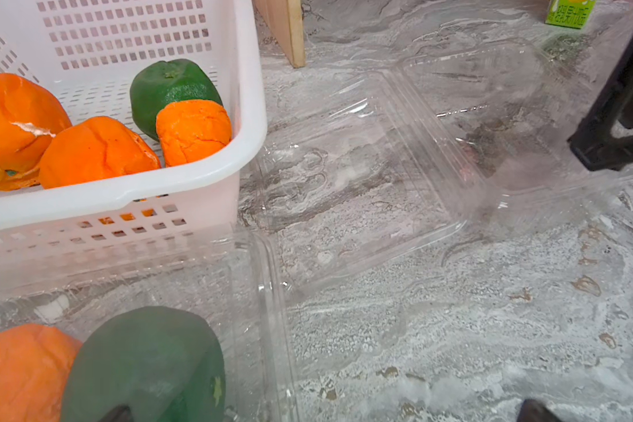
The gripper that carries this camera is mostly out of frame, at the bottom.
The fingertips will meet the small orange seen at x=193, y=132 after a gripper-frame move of 91 mm to the left, 9 mm up and 192 mm forward.
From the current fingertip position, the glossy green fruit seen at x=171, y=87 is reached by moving 124 mm to the left, 25 mm up and 252 mm forward.
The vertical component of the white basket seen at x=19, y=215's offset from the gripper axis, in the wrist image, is 13 mm up.
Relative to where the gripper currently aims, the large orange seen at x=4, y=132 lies 228 mm to the left and 6 mm up.
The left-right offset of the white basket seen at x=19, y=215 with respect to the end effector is 125 mm to the left.
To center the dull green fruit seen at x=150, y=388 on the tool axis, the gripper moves 70 mm to the left and 42 mm down.
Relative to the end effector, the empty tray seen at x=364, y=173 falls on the right.
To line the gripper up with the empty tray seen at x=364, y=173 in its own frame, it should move 31 mm to the right and 37 mm down.
